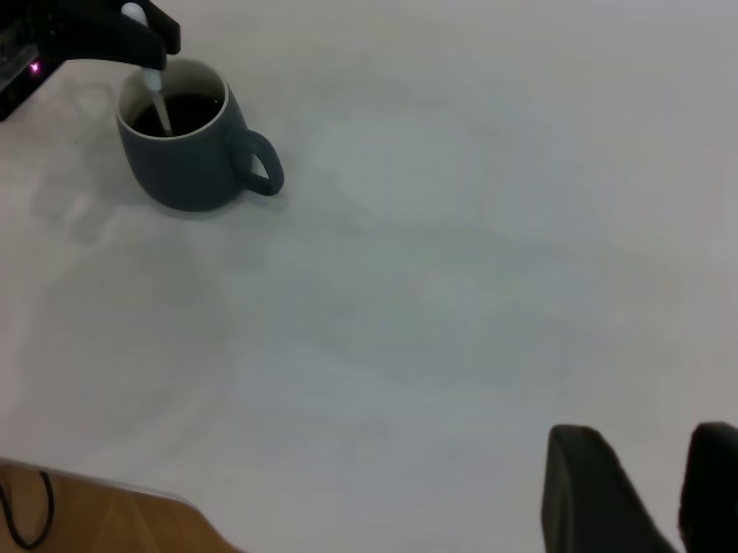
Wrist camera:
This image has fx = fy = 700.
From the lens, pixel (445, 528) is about 45 centimeters away.
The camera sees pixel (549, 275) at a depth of 55 centimeters.
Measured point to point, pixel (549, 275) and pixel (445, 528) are 21 centimeters apart.
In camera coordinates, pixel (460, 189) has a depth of 59 centimeters.
